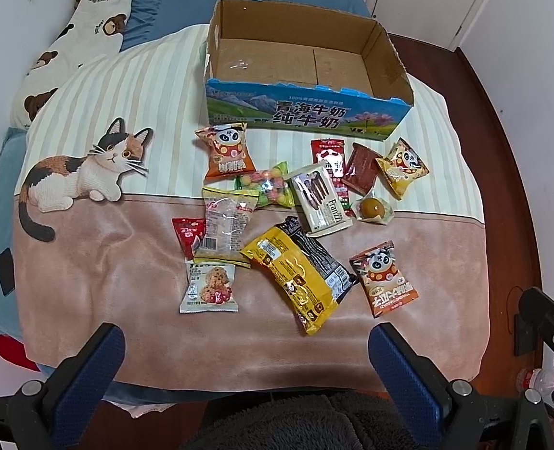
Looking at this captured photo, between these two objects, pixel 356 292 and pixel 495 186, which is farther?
pixel 495 186

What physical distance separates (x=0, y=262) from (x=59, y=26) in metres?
1.156

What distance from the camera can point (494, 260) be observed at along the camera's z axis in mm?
1345

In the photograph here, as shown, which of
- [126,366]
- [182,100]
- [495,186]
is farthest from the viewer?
[495,186]

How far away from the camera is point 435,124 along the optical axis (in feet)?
1.925

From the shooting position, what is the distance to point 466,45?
173.8 cm

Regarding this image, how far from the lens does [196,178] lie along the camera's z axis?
471mm

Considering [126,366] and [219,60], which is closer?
[126,366]

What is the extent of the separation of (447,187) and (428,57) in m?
1.920

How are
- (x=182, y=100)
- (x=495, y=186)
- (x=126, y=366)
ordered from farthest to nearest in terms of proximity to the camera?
(x=495, y=186) → (x=182, y=100) → (x=126, y=366)

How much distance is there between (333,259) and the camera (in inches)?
18.33

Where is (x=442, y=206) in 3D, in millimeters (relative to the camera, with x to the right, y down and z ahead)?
(331, -40, 529)

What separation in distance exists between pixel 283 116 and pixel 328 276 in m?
0.266

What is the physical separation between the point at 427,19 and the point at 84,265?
2505mm

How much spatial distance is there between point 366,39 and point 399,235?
43.5 centimetres

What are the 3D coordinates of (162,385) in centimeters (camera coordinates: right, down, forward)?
(-16.6, 23.9, 37.2)

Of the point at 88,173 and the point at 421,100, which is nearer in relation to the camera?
the point at 88,173

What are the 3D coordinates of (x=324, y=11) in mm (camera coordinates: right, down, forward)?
(108, -437, 489)

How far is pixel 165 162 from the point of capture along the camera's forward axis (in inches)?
18.42

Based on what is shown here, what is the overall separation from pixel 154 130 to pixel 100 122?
0.386 feet

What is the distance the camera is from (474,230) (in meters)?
0.530

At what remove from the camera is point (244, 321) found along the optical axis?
0.430 m

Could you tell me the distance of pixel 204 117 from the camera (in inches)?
19.26
